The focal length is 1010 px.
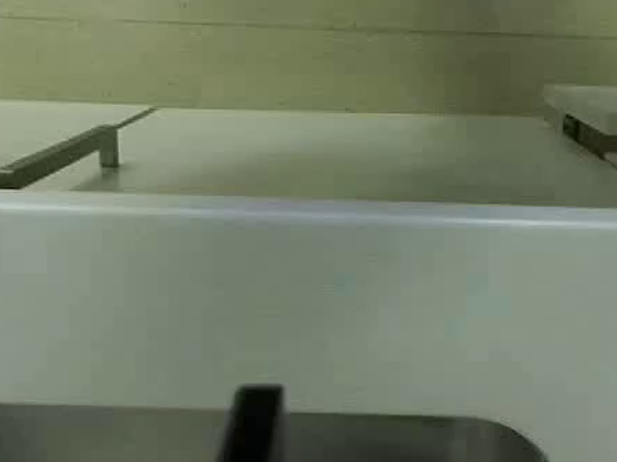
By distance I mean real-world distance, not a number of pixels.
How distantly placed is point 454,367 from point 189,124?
64.0 centimetres

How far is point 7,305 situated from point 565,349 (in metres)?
0.267

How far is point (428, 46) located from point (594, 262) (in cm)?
83.6

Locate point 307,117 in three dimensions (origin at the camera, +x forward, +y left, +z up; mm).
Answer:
(1182, 0, 129)

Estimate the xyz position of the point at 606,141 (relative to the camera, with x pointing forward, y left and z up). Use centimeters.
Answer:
(92.2, -27.3, 8.2)

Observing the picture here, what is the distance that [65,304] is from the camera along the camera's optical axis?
48.6 centimetres

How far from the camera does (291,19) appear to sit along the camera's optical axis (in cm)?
129.0

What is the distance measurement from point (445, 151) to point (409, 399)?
44.3cm

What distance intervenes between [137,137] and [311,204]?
497 mm

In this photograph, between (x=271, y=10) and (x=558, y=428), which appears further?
(x=271, y=10)

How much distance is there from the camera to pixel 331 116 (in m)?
1.193

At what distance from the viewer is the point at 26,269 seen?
0.484 meters

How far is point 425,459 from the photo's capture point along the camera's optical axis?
1.987 ft

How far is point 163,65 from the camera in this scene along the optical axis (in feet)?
4.339

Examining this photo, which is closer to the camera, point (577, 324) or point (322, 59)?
point (577, 324)

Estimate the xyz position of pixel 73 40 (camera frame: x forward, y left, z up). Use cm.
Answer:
(132.8, 29.6, 24.0)

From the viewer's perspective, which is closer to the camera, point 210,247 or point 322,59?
point 210,247

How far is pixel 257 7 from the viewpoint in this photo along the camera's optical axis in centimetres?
129.3

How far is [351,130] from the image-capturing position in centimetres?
105.3

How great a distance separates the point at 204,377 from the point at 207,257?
0.197 ft

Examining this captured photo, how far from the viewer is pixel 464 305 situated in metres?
0.476
